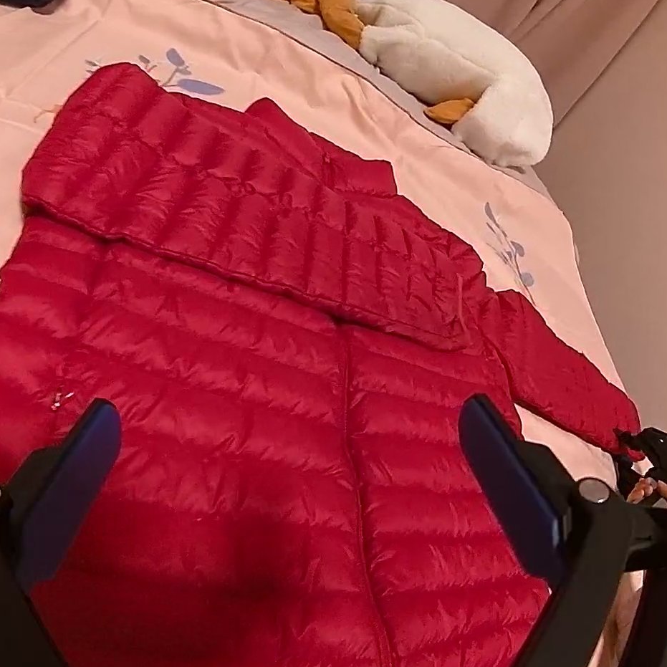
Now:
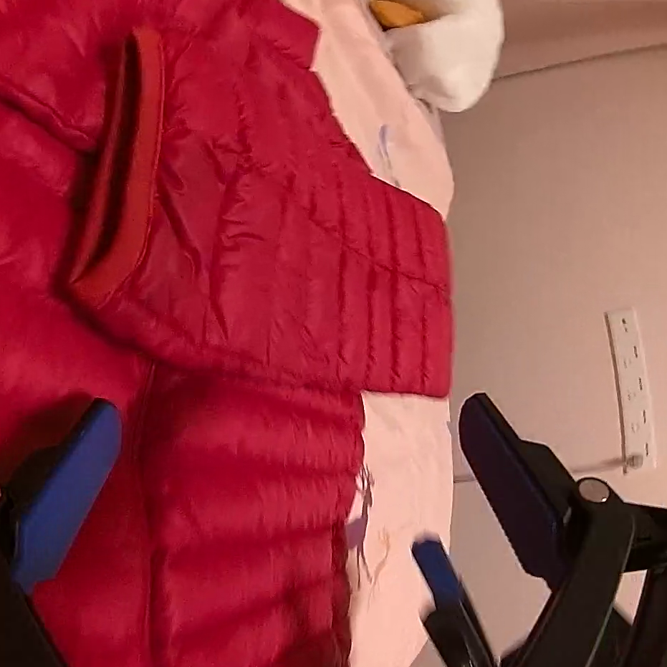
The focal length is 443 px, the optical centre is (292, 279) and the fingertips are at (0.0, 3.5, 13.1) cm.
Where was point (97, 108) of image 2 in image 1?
[276, 271]
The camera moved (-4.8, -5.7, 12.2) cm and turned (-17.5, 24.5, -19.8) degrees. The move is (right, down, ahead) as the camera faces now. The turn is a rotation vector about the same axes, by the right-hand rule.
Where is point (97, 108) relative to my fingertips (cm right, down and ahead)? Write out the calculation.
Match in image 1: (276, 271)
Lens distortion: too large to triangulate
Depth by eye ≈ 12.2 cm
Right of the camera ≈ -6.1 cm
Down from the camera ≈ -5.4 cm
Offset = (right, down, depth) - fingertips = (-6.1, -5.4, 12.2) - (0.0, 3.5, 13.1) = (-6.1, -8.9, -0.9) cm
Between the fingers? no
